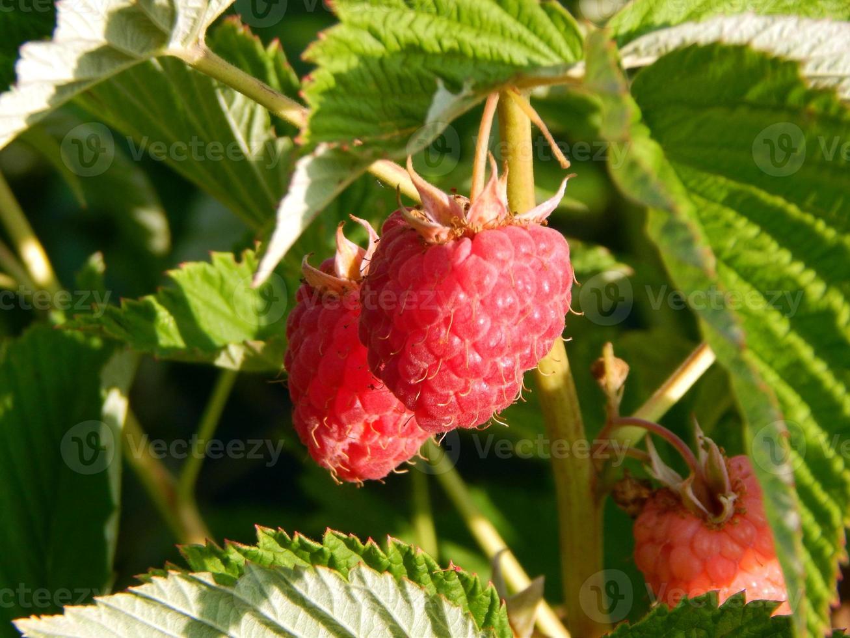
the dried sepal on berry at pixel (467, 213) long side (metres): 0.014
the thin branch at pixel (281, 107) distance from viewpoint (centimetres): 12.9
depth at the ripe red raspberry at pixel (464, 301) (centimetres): 12.9
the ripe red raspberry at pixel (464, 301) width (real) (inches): 0.7
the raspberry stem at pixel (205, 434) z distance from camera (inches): 7.7
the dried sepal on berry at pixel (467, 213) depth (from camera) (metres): 0.130
